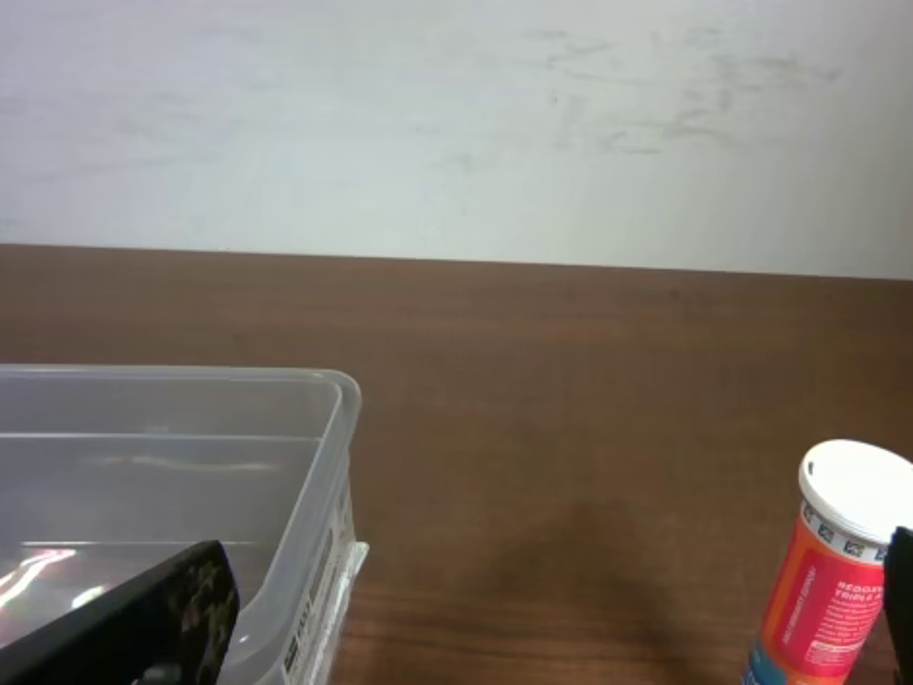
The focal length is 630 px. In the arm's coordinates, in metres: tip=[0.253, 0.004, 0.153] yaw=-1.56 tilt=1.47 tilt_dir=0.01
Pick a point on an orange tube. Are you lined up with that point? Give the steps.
Orange tube: pixel (830, 579)
Going straight down, the gripper lands: below the picture
Error right in the picture ≈ 0.076 m
Error up in the picture ≈ 0.044 m
Picture right, in the arm's axes = (cos(yaw), sin(yaw)) = (cos(-1.56), sin(-1.56)) = (0.011, -1.000)
Picture up, in the arm's axes = (-sin(yaw), cos(yaw)) = (1.000, 0.011)
Move = error right × picture right + error up × picture up = 0.076 × (0.011, -1.000) + 0.044 × (1.000, 0.011) = (0.045, -0.076) m
New position = tip + move = (0.253, 0.004) + (0.045, -0.076) = (0.298, -0.072) m
Distance to move = √(0.045² + (-0.076)²) = 0.088 m
Lined up (within 0.02 m)? 0.088 ≥ 0.02, so no
